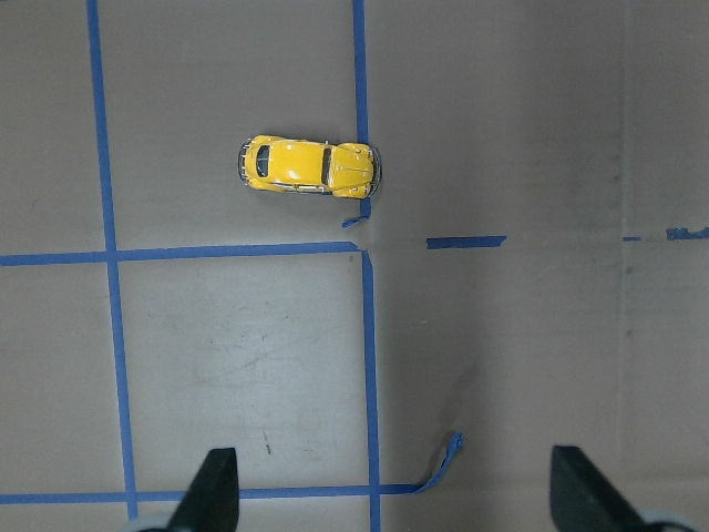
As viewed from the wrist camera, by how much is the yellow beetle car above or below the gripper's line?
(A) 11.7 centimeters down (B) 11.7 centimeters up
(B) 11.7 centimeters up
I need the approach-axis distance from the fingertips to the yellow beetle car.
(A) 28.9 centimeters (B) 56.6 centimeters
(A) 28.9 centimeters
Do we move right or left to line up with the yellow beetle car?
(A) left (B) right
(A) left
